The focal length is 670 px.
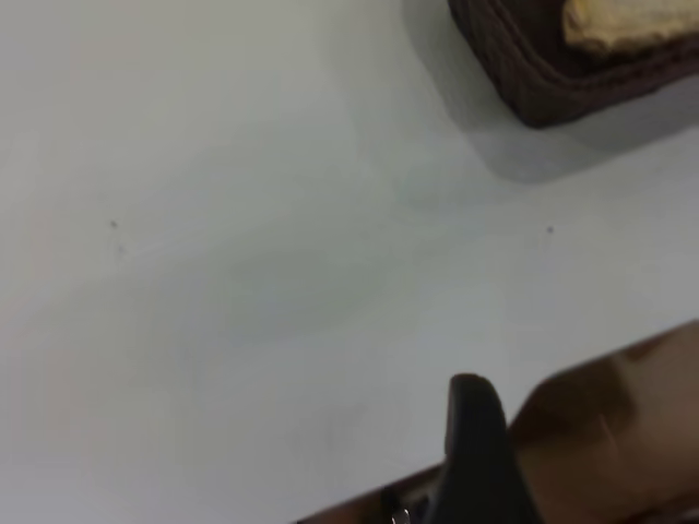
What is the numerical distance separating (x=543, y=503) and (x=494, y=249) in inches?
32.60

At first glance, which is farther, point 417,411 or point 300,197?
point 300,197

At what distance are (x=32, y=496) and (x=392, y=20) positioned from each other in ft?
1.36

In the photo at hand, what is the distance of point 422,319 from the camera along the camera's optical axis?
1.432ft

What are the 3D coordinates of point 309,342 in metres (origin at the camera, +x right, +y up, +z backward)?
(-0.031, -0.047, -0.435)

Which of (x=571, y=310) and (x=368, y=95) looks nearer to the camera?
(x=571, y=310)

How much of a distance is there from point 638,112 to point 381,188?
191 millimetres

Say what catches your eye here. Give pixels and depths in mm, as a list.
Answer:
- bread [628,25]: 442 mm

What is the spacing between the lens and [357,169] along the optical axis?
476 mm

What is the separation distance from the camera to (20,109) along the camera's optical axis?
19.92 inches

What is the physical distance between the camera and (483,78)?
0.50 metres

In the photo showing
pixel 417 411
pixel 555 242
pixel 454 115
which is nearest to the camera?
pixel 417 411

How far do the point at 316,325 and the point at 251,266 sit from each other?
62mm

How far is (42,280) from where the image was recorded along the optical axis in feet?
1.51

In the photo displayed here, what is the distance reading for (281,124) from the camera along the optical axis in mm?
492

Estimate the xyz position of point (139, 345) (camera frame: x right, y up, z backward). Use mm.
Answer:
(-143, -49, -440)

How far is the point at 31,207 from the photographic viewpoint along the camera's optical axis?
478 mm

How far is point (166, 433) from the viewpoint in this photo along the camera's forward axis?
1.379ft
